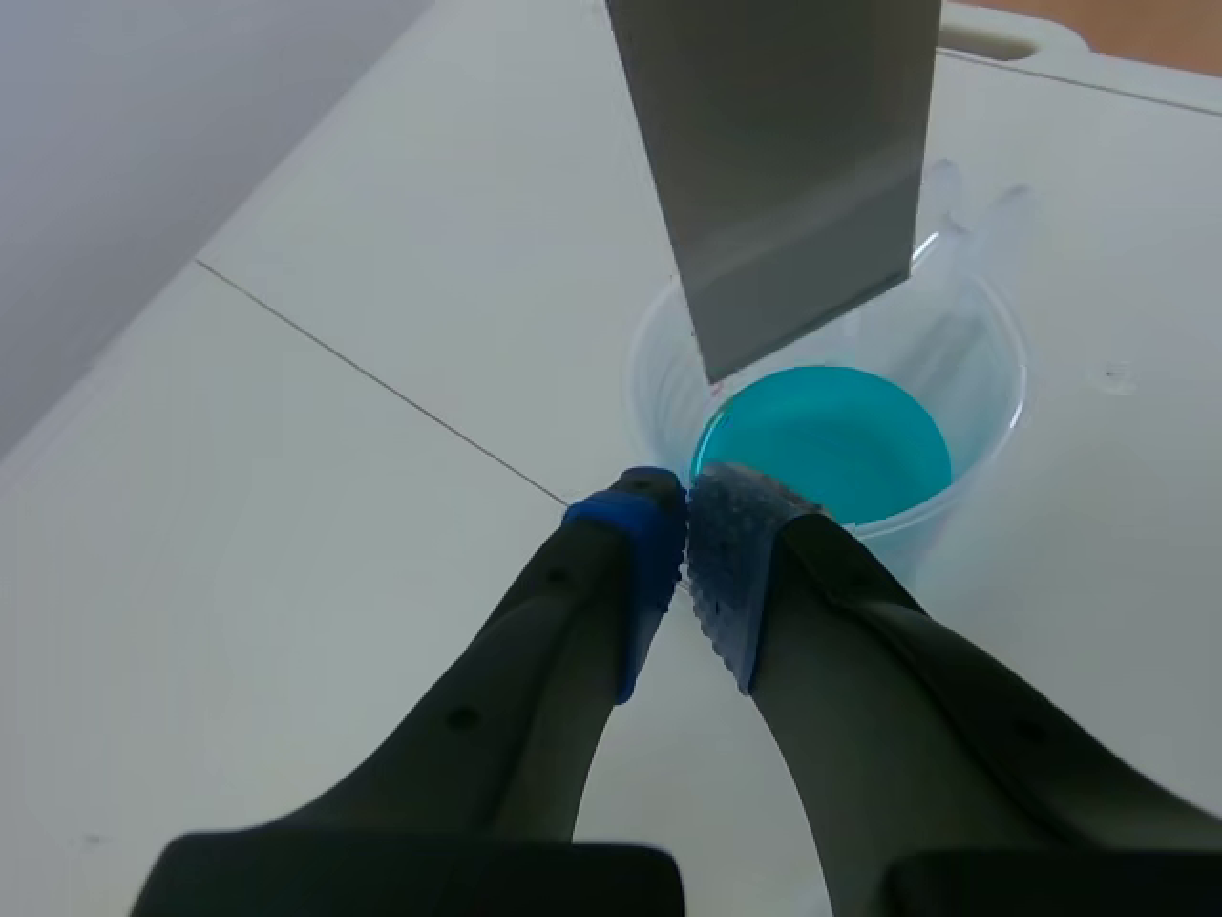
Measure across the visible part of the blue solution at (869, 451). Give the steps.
Physical size ~ 7.5 cm
Opposite edges: (720, 407), (951, 476)
Apparent size = sqrt((951 - 720)**2 + (476 - 407)**2) = 241 px
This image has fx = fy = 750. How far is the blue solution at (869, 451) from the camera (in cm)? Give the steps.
Distance = focal length * physical size / apparent size = 750 * 7.5 / 241 = 23.3 cm
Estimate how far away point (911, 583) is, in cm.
23.6
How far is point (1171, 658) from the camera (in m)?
0.209
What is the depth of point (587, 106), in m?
0.367
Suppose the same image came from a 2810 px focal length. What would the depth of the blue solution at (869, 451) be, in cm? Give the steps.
Distance = focal length * physical size / apparent size = 2810 * 7.5 / 241 = 87.4 cm
